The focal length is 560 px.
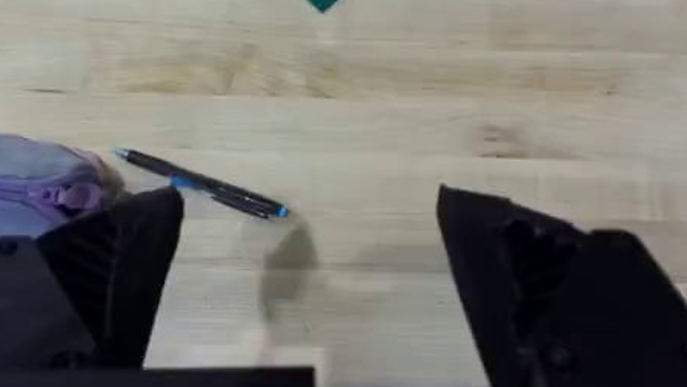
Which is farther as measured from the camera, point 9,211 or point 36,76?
point 36,76

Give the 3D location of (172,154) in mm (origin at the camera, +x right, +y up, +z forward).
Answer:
(-136, 31, 439)

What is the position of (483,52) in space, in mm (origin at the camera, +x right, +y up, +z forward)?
(114, 116, 464)

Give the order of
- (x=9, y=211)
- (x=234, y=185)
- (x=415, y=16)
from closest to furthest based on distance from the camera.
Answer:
1. (x=9, y=211)
2. (x=234, y=185)
3. (x=415, y=16)

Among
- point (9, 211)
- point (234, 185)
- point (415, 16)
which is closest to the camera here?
point (9, 211)

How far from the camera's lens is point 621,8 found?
47.5cm

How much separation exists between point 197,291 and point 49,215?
120mm

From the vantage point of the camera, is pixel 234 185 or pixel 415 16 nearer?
pixel 234 185

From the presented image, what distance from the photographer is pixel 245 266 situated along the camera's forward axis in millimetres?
428

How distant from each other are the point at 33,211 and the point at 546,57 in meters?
0.402

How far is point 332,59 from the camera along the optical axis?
0.457m

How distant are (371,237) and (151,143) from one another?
0.189m

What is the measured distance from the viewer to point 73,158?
377mm

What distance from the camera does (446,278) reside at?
43.3 centimetres

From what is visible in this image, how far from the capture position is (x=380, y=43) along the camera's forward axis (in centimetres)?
46.1

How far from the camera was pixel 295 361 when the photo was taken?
1.375 feet

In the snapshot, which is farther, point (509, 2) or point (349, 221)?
point (509, 2)

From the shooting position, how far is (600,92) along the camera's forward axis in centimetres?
46.2

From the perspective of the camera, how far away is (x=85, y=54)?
0.450 metres

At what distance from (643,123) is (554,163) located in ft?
0.262

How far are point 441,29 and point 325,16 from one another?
3.84 inches

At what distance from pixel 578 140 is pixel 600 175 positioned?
0.104ft

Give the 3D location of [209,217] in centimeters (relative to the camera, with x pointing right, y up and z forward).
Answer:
(-10.4, -1.8, 43.3)
